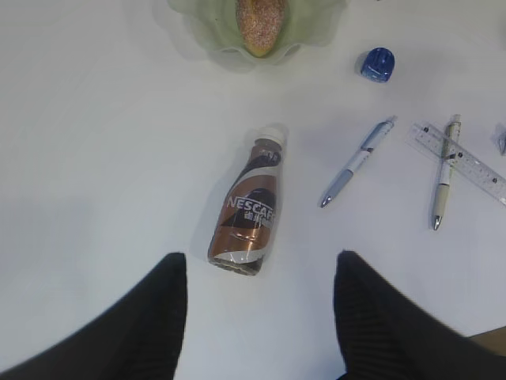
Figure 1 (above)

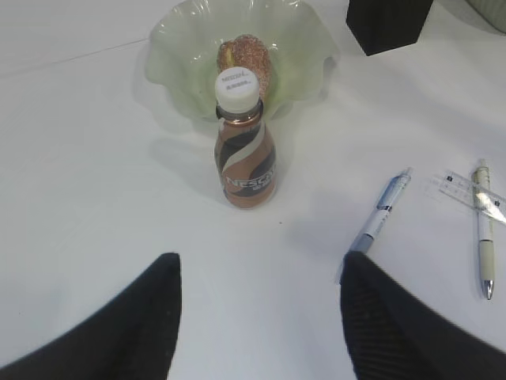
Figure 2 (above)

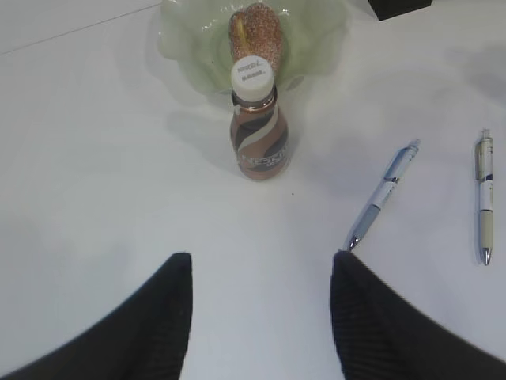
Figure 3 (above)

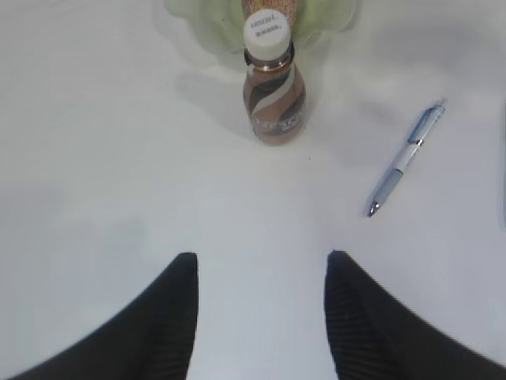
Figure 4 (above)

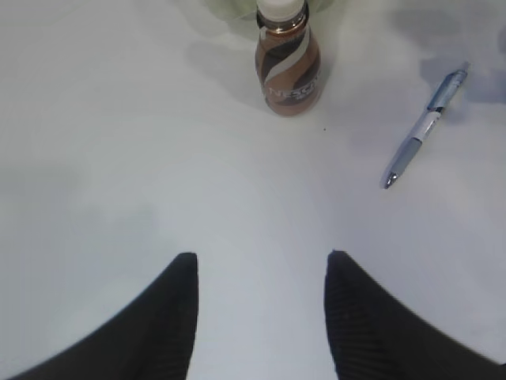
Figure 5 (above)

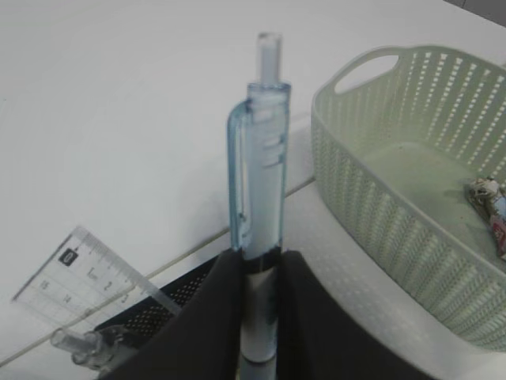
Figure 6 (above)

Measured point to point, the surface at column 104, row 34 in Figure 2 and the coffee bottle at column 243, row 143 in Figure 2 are 0.356 metres apart.
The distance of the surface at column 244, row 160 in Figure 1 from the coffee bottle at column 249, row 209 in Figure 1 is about 0.091 metres.
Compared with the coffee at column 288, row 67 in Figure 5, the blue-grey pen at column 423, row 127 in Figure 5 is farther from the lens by 0.064 metres.
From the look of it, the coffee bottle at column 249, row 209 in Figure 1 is 0.395 metres from the camera.
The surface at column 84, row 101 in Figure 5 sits 0.443 metres from the camera.
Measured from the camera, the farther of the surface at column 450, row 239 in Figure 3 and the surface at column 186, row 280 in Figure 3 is the surface at column 450, row 239 in Figure 3.
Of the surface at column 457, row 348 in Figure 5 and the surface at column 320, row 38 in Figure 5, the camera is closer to the surface at column 457, row 348 in Figure 5.
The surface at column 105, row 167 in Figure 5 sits 0.421 metres from the camera.
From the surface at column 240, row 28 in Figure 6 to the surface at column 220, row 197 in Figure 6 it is 0.290 metres.
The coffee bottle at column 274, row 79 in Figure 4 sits 0.299 metres from the camera.
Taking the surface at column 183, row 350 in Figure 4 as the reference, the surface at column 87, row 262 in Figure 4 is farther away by 0.302 metres.
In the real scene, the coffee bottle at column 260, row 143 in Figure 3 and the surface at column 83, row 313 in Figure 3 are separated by 0.250 metres, point to point.
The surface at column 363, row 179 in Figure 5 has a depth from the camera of 0.379 metres.
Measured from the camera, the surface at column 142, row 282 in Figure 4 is 0.390 metres away.
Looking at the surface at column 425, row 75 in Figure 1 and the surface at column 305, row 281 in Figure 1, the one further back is the surface at column 425, row 75 in Figure 1.
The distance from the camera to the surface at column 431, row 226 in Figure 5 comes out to 0.361 metres.
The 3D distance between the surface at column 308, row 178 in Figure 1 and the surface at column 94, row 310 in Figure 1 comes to 0.279 metres.
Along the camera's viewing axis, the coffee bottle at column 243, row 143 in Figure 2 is 0.312 metres out.
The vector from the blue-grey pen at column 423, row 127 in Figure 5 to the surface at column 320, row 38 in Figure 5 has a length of 0.143 metres.
